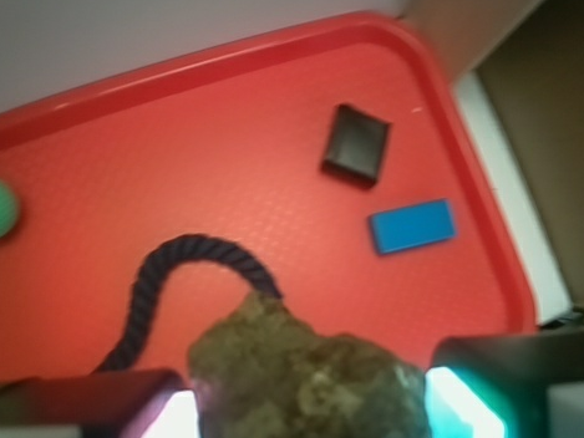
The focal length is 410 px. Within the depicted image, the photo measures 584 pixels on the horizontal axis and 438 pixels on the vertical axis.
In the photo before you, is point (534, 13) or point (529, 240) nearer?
point (534, 13)

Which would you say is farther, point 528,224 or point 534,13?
point 528,224

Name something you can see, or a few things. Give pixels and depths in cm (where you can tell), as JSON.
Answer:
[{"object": "blue rectangular block", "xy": [411, 227], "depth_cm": 29.1}, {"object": "dark blue rope", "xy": [161, 259]}, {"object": "black square box", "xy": [355, 147], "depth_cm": 28.7}]

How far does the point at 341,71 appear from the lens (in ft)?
1.04

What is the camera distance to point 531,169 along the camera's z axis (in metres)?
0.31

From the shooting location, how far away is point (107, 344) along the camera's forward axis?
0.895 feet

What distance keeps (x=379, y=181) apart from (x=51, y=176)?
227mm

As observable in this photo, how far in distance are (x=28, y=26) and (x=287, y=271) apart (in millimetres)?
214

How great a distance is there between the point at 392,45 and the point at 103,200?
243 mm

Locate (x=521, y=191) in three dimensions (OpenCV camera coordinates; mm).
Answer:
(183, -23, 318)

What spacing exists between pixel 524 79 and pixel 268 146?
0.19 meters

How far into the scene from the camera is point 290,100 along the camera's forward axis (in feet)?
1.02

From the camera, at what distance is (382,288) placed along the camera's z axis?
0.964ft

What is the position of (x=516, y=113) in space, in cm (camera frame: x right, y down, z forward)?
(17.1, -8.1, 30.7)

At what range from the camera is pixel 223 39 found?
0.30m

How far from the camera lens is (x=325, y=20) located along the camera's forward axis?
0.31 m

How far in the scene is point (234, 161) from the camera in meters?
0.30
